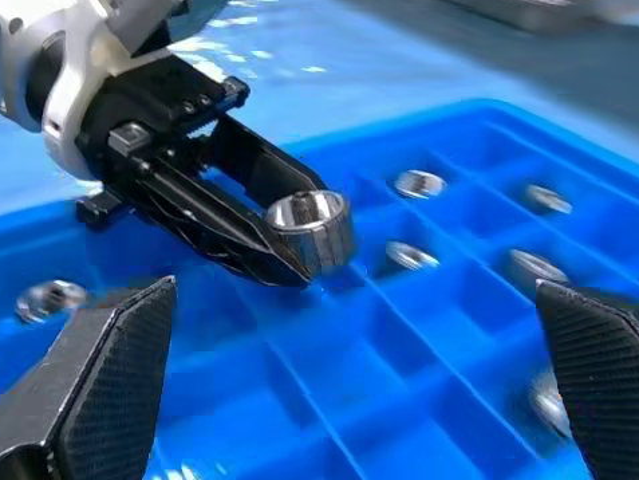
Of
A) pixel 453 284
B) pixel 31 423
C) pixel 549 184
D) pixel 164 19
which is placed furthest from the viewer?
pixel 549 184

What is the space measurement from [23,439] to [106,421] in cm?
1.3

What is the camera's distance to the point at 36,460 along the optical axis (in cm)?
5.7

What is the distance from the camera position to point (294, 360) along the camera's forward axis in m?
0.224

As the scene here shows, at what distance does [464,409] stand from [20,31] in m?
0.237

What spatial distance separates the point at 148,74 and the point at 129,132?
0.097 feet

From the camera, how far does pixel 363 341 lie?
0.789ft

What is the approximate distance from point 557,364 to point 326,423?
0.100 metres

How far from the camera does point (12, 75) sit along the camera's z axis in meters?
0.223

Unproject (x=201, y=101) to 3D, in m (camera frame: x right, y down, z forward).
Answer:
(-0.051, -0.059, 0.221)

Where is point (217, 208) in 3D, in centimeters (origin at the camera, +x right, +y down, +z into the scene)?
(-3.9, -1.2, 19.6)

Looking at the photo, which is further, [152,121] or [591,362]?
[152,121]

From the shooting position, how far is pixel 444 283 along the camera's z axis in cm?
25.4

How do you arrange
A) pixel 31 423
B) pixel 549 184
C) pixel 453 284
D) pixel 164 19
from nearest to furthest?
pixel 31 423 → pixel 164 19 → pixel 453 284 → pixel 549 184

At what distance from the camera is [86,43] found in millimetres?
196

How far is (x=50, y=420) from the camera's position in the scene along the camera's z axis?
59mm

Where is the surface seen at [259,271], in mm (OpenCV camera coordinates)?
(-24, 12, 200)

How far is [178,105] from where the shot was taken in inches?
8.36

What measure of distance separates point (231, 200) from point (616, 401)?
0.147 m

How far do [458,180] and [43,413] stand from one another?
0.939 ft

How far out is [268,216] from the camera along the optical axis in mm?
212

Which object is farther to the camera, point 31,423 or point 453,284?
point 453,284

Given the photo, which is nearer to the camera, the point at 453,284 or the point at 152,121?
the point at 152,121
